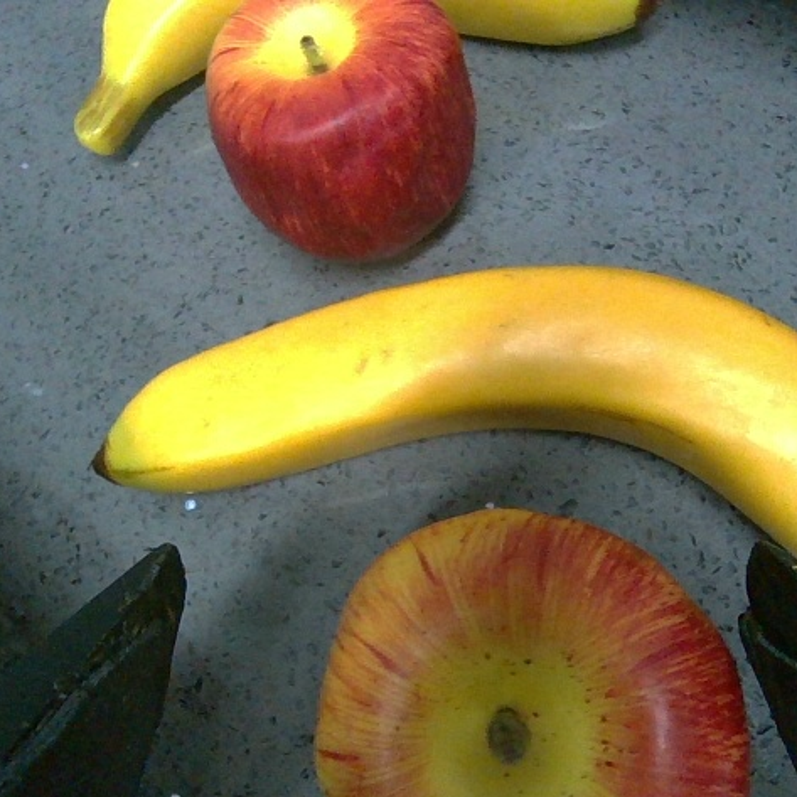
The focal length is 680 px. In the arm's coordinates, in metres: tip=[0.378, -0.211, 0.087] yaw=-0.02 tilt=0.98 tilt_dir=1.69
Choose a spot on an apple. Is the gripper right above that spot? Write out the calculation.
Apple: pixel (342, 101)
Going straight down, the gripper lands at: (451, 555)
Error right in the picture ~ -0.022 m
Error up in the picture ~ 0.102 m
Picture right, in the arm's axes = (cos(yaw), sin(yaw)) = (cos(-0.02), sin(-0.02)) = (1.000, -0.020)
Picture up, in the arm's axes = (-sin(yaw), cos(yaw)) = (0.020, 1.000)
Move = error right * picture right + error up * picture up = -0.022 * (1.000, -0.020) + 0.102 * (0.020, 1.000) = (-0.020, 0.102) m
Target = tip + move = (0.378, -0.211) + (-0.020, 0.102) = (0.358, -0.109) m
Distance to move = sqrt((-0.020)**2 + 0.102**2) = 0.104 m
Lined up (within 0.02 m)? 0.104 >= 0.02, so no
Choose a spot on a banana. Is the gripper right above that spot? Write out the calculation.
Banana: pixel (656, 363)
Going straight down, the gripper lands at: (451, 555)
Error right in the picture ~ 0.041 m
Error up in the picture ~ 0.047 m
Picture right, in the arm's axes = (cos(yaw), sin(yaw)) = (cos(-0.02), sin(-0.02)) = (1.000, -0.020)
Picture up, in the arm's axes = (-sin(yaw), cos(yaw)) = (0.020, 1.000)
Move = error right * picture right + error up * picture up = 0.041 * (1.000, -0.020) + 0.047 * (0.020, 1.000) = (0.042, 0.046) m
Target = tip + move = (0.378, -0.211) + (0.042, 0.046) = (0.420, -0.165) m
Distance to move = sqrt(0.042**2 + 0.046**2) = 0.062 m
Lined up (within 0.02 m)? 0.062 >= 0.02, so no
